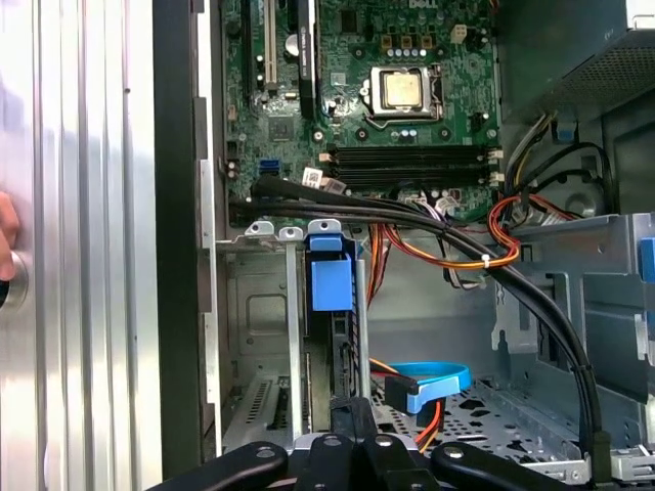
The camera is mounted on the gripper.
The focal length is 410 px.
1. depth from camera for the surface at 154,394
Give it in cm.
About 35.8 cm.
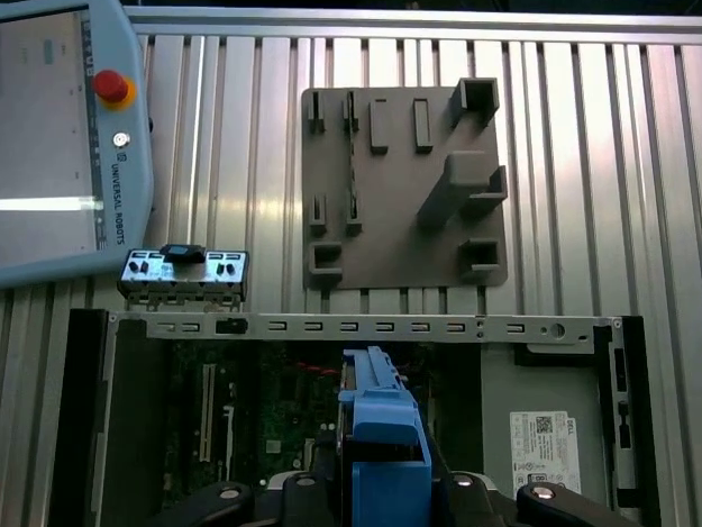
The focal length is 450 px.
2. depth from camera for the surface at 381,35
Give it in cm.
About 50.0 cm.
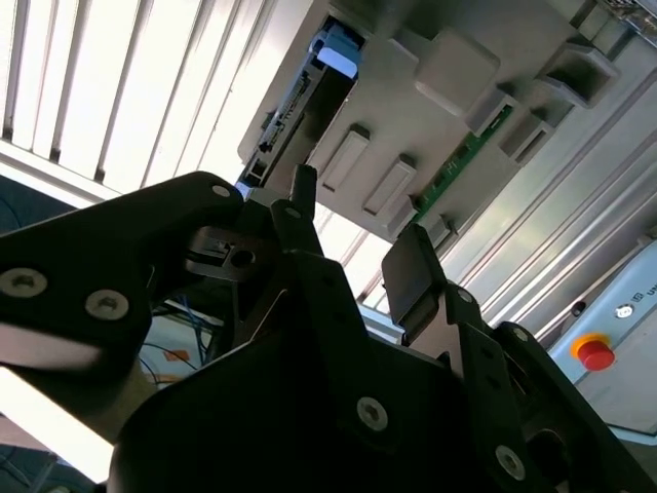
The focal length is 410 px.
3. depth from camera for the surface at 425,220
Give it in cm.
About 36.7 cm.
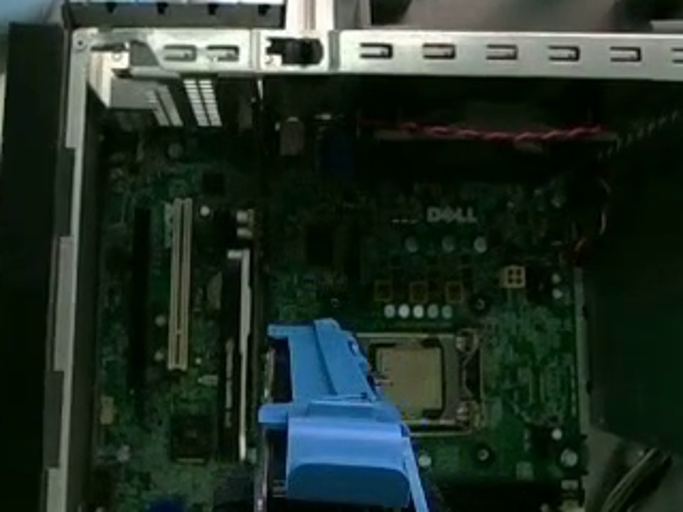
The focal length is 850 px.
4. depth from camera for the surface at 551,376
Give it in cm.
About 44.5 cm.
